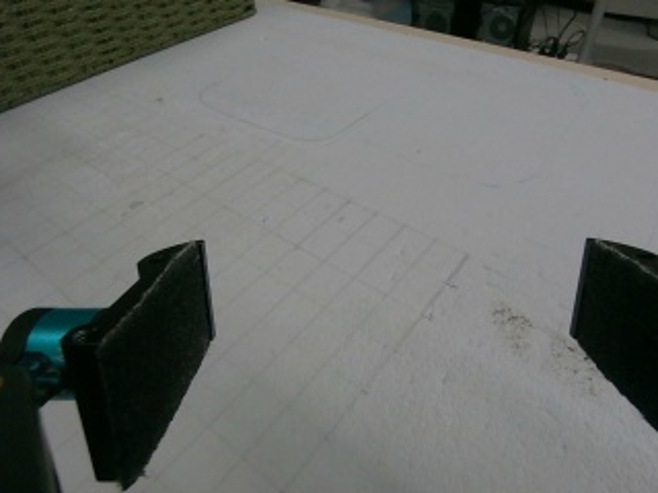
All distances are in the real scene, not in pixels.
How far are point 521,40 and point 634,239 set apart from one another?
1.680 m

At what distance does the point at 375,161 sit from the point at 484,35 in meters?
1.573

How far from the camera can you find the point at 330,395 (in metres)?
0.181

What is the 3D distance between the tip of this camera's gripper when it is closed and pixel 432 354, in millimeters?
95

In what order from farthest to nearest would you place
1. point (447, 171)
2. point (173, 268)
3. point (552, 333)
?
point (447, 171)
point (552, 333)
point (173, 268)

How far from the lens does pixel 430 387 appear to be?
181 mm

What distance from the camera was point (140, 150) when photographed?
12.74 inches

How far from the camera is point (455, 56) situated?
0.420 metres

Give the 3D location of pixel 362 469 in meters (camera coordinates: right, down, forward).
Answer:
(0.012, 0.080, 0.160)

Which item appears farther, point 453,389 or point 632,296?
point 453,389

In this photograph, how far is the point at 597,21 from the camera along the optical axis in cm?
154.4

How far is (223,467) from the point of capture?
16.4cm

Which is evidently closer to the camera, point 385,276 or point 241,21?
point 385,276

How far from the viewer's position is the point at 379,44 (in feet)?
1.478

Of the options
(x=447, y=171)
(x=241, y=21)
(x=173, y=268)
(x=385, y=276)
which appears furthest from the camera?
(x=241, y=21)

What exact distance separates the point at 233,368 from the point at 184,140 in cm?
20.1

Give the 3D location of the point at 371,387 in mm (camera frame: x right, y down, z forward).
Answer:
(17, 58, 183)

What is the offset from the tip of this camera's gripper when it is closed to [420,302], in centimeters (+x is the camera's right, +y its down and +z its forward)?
(3.1, 2.1, 10.0)

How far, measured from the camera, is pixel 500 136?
31.5 cm

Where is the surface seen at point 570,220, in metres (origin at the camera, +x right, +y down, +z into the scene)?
(0.137, -0.015, 0.248)

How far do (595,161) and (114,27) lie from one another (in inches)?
16.67

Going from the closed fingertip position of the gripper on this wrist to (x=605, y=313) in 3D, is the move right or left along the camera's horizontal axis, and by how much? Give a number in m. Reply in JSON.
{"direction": "right", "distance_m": 0.042}

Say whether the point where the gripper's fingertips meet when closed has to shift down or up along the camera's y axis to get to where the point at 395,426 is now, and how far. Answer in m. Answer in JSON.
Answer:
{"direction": "down", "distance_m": 0.063}

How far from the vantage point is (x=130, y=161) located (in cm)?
31.6

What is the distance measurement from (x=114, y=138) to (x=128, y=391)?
31.6cm

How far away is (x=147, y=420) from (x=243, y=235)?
0.184 meters
